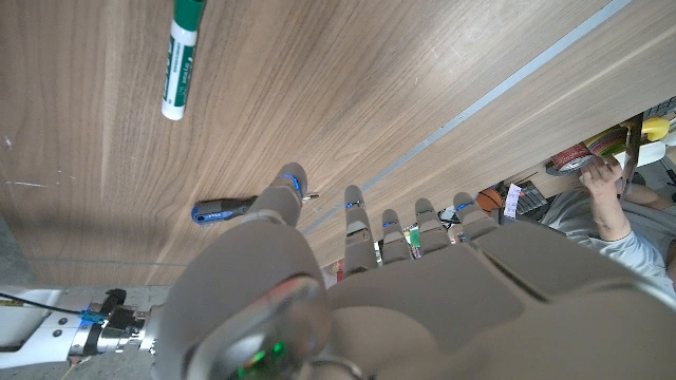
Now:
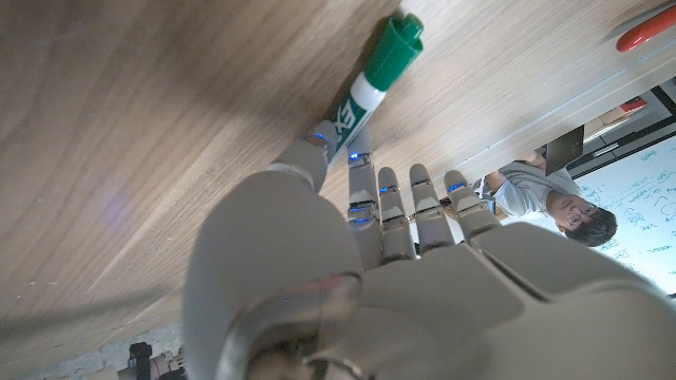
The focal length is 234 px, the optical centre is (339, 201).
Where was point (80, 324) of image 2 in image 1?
[116, 241]
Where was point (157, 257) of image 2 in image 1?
[136, 178]
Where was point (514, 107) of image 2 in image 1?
[420, 66]
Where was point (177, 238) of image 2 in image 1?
[139, 159]
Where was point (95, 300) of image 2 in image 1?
[113, 213]
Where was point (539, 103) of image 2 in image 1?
[462, 66]
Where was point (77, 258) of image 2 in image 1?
[76, 155]
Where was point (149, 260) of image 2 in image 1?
[130, 179]
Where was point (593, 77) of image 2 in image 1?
[527, 33]
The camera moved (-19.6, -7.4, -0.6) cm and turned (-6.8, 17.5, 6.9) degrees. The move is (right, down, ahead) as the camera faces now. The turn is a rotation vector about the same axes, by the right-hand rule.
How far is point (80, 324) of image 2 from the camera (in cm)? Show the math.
In image 1: (116, 241)
Lens distortion: small, but non-square pixels can throw off triangulation
Depth by eye ≈ 33.4 cm
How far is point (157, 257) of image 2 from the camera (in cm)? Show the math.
In image 1: (136, 178)
Lens distortion: small
Without the rotation = (136, 178) rotated by (6.8, -17.5, -6.9) degrees = (-52, 174)
Disparity in x = -52 - 157 = -209 px
Pixels from centre = -52 - 339 = -391 px
Depth = (focal length * move right - pixels from centre * move ahead) / disparity = (234 * (-19.6) - (-391) * (-0.6)) / (-209) = (-4586.4 - 234.6) / (-209) = -4821 / (-209) = 23.1 cm
